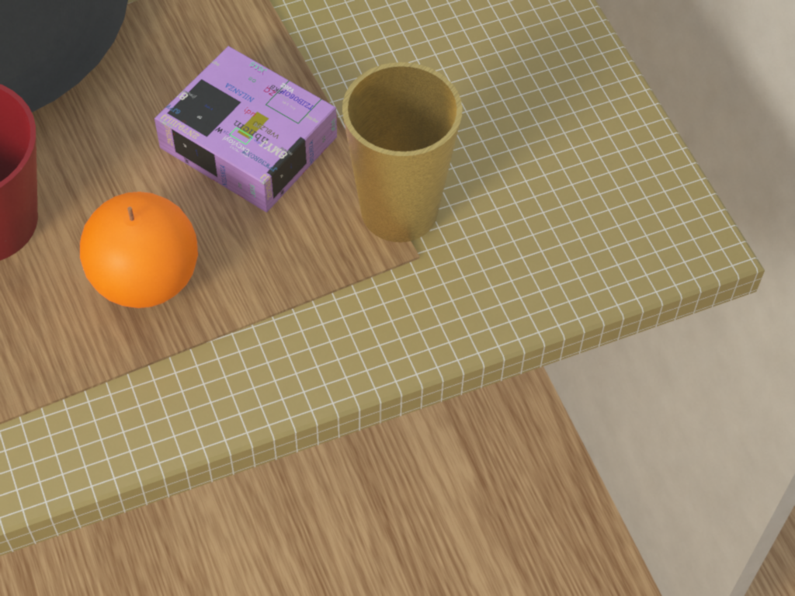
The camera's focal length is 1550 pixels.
Report the depth value at the box at [247, 128]. (Unit: cm) -> 92.5 centimeters
Report the depth value at the cup at [400, 123]. (Unit: cm) -> 90.1 centimeters
Report the depth value at pixel [616, 450]. (Unit: cm) -> 162.3 centimeters
Report the depth value at pixel [431, 108]. (Unit: cm) -> 88.3 centimeters
Report the depth value at pixel [420, 112]. (Unit: cm) -> 89.1 centimeters
Report the depth value at pixel [1, 399]. (Unit: cm) -> 86.0 centimeters
